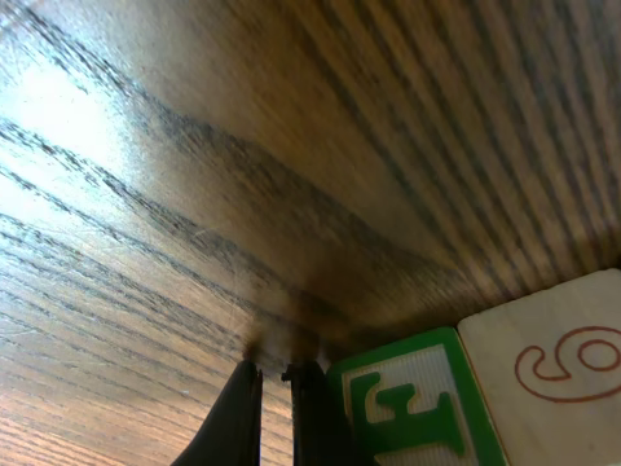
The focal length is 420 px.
| gripper tip distance to the green-lettered block @ (405, 388) (cm) | 3.0 |
| the pale yellow block @ (600, 416) left-right relation to gripper | right |
| camera range to the pale yellow block @ (600, 416) (cm) | 6.4 |
